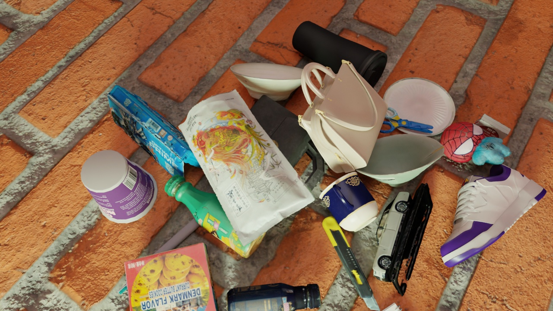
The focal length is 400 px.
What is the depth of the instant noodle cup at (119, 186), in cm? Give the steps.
Edges: (99, 151), (142, 217)
Real size across the line of sight ≈ 15.1 cm
Apparent size = √((142 - 99)² + (217 - 151)²) = 79 px
Distance from the camera = focal length · real size / apparent size = 400 · 15.1 / 79 = 76.5 cm
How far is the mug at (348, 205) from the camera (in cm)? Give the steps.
Edges: (335, 180), (366, 226)
Real size across the line of sight ≈ 10.2 cm
Apparent size = √((366 - 335)² + (226 - 180)²) = 55 px
Distance from the camera = focal length · real size / apparent size = 400 · 10.2 / 55 = 74.2 cm
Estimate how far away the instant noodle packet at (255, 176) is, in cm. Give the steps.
Edges: (199, 102), (279, 222)
Real size across the line of sight ≈ 25.8 cm
Apparent size = √((279 - 199)² + (222 - 102)²) = 144 px
Distance from the camera = focal length · real size / apparent size = 400 · 25.8 / 144 = 71.7 cm
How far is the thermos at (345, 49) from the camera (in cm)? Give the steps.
Edges: (293, 35), (382, 72)
Real size across the line of sight ≈ 22.1 cm
Apparent size = √((382 - 293)² + (72 - 35)²) = 96 px
Distance from the camera = focal length · real size / apparent size = 400 · 22.1 / 96 = 92.1 cm
